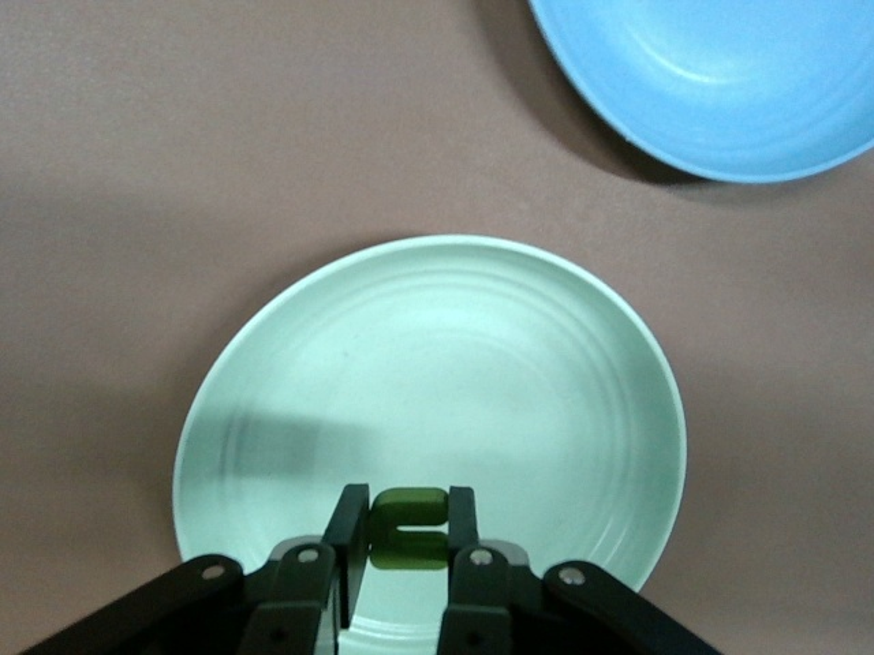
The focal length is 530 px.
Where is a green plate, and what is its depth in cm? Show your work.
Location: (478, 362)
Edges: (197, 395), (681, 418)
Size in the image = sqrt((681 - 197)^2 + (418 - 395)^2) = 485 px
Real size: about 18.4 cm
Depth = focal length * real size / size in the image = 530 * 18.4 / 485 = 20.1 cm
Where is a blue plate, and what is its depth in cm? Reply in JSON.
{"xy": [732, 89], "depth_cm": 21.6}
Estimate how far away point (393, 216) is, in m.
0.20
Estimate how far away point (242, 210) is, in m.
0.19
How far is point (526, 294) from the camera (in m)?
0.21
